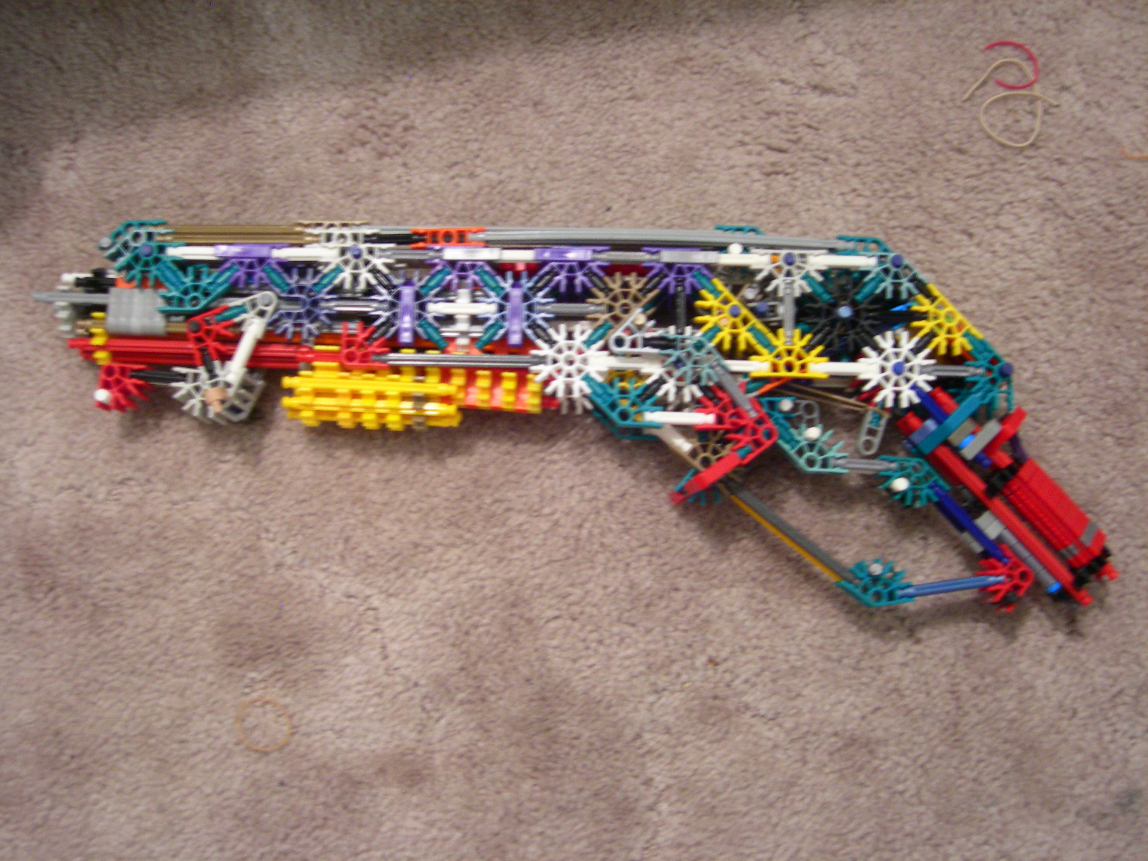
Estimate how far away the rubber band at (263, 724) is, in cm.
69.7
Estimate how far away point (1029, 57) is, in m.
0.74
